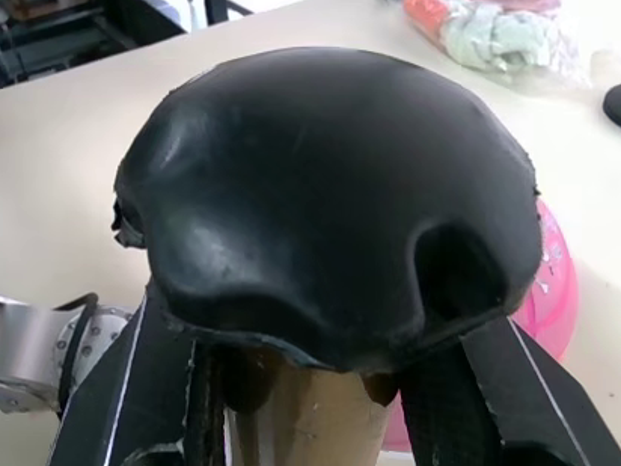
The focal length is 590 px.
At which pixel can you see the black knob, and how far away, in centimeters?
[327,196], 5.7 centimeters

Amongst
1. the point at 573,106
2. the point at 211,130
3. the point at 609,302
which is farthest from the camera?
the point at 573,106

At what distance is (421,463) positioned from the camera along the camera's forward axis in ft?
0.287

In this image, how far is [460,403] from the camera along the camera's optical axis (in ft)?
0.232

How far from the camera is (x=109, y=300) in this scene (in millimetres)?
447

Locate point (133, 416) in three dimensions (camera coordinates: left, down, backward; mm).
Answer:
(19, 19, -60)

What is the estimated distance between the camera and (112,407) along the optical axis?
0.061 m

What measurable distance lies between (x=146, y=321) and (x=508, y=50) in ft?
2.195

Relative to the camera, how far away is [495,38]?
66.7cm

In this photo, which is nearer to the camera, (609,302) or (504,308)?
(504,308)

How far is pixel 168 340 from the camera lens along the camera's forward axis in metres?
0.071

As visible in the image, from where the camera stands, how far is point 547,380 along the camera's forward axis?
7.0cm

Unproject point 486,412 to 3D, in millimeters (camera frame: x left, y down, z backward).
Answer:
(-19, 19, -66)

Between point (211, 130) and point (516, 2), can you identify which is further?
point (516, 2)

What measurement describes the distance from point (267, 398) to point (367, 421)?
16 mm

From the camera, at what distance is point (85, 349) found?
309mm

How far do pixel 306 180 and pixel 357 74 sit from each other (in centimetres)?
1.6
